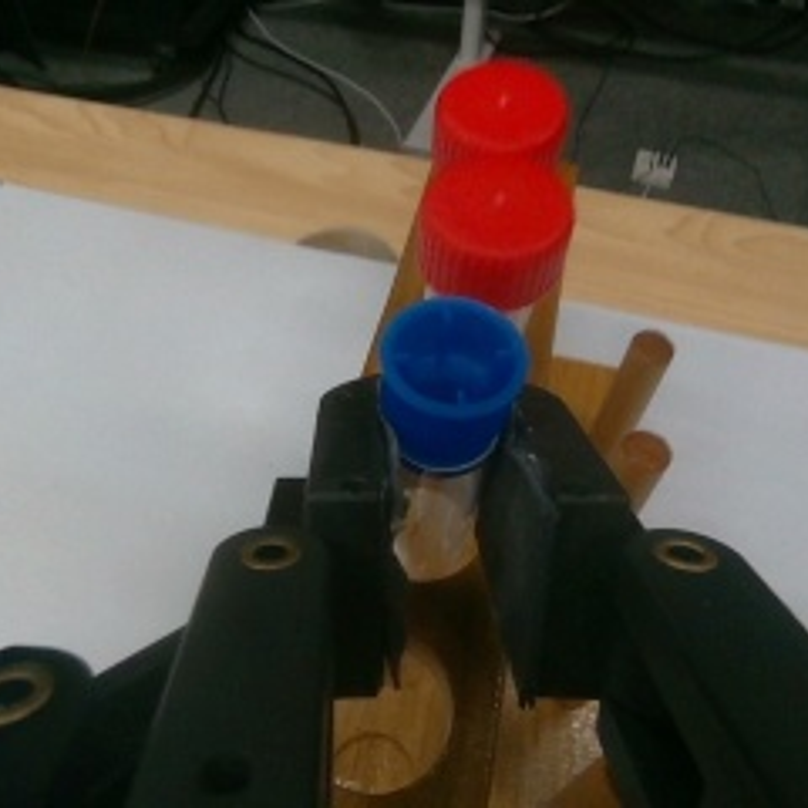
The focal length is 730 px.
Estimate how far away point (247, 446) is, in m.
0.233
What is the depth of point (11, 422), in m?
0.240
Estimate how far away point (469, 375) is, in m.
0.076
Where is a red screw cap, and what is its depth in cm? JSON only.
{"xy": [496, 210], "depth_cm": 9.7}
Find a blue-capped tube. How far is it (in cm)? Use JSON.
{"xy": [456, 348], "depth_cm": 7.7}
